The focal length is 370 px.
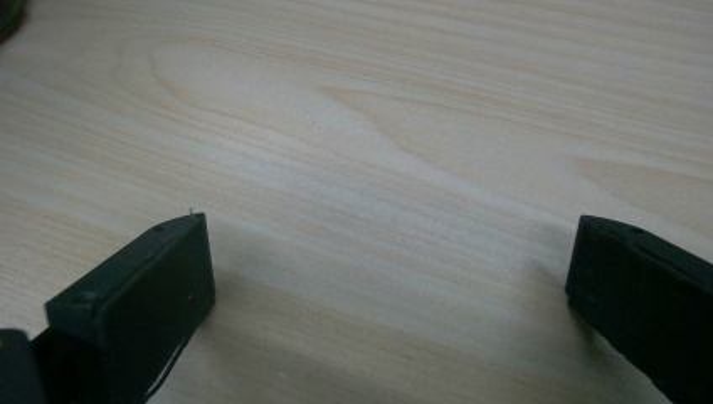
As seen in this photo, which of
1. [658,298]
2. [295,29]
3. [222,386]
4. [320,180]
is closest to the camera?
[658,298]

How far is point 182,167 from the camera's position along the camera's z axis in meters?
0.114

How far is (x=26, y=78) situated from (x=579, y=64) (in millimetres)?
202

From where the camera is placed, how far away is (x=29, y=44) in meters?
0.140

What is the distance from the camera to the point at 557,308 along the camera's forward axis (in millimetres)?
94

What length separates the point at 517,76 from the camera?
0.131 metres

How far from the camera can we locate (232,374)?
8.7 cm

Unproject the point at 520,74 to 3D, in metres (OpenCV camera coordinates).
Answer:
(0.059, -0.046, 0.131)

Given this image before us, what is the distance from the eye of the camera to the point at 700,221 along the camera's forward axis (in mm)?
104

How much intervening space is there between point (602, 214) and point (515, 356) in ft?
0.165

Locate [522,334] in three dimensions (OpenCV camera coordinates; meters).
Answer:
(0.042, 0.033, 0.091)

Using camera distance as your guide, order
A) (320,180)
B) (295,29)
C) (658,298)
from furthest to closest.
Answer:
(295,29) > (320,180) > (658,298)

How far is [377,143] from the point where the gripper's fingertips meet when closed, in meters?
0.026

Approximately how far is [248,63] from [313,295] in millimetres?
90

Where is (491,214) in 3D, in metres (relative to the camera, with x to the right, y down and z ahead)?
(0.039, 0.004, 0.106)

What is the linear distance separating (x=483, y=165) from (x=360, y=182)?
0.039 m

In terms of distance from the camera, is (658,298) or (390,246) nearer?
(658,298)

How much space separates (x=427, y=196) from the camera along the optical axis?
0.357 ft

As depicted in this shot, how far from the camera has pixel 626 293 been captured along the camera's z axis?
0.226 ft

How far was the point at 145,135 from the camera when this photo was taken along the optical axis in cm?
12.0

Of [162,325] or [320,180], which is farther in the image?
[320,180]

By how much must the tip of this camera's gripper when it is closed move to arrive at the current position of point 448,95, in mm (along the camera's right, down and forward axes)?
(23, -44, 15)

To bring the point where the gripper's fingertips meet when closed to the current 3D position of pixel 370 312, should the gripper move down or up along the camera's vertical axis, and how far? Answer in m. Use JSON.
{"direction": "down", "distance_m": 0.022}

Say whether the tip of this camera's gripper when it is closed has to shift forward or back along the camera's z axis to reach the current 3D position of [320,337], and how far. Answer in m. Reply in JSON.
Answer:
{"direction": "back", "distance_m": 0.022}

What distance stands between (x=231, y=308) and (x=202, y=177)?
42 millimetres

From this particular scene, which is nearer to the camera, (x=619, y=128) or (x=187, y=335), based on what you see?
(x=187, y=335)

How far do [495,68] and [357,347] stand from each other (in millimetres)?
108
